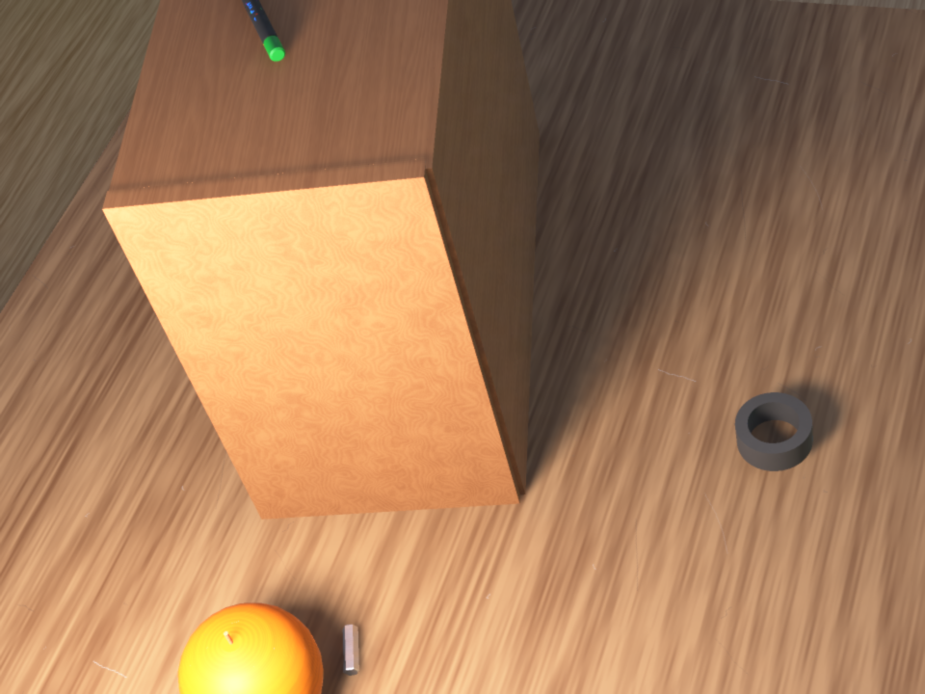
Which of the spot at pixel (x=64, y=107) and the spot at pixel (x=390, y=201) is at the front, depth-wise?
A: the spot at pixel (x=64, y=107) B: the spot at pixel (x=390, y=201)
B
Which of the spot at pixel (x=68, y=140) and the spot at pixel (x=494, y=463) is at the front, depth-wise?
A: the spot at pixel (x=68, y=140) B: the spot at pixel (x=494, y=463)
B
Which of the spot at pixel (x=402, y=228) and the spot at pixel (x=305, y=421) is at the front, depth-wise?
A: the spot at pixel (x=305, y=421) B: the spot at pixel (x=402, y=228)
B
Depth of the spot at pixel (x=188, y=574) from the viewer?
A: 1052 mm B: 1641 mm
A
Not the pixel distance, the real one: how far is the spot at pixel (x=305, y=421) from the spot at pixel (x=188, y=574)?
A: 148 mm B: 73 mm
A
